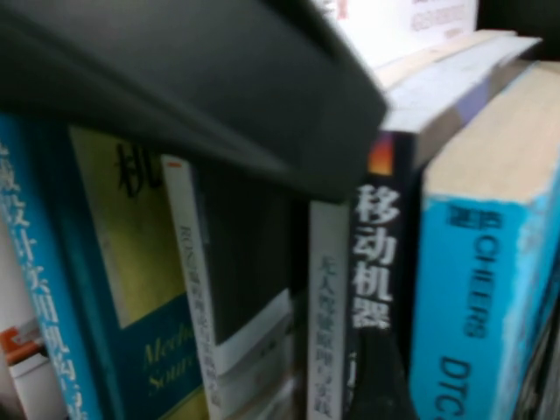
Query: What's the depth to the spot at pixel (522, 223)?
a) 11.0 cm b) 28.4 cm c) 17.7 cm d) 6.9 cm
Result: a
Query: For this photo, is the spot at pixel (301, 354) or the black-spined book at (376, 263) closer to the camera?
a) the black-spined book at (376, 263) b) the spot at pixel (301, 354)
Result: a
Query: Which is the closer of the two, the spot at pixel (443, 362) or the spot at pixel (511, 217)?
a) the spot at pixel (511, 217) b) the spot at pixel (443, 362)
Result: a
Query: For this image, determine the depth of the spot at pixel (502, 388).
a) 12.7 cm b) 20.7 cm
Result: a
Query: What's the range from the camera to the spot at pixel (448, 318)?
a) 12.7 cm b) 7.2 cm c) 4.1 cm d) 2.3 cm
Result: a
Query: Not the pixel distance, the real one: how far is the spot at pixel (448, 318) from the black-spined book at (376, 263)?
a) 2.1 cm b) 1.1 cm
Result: a
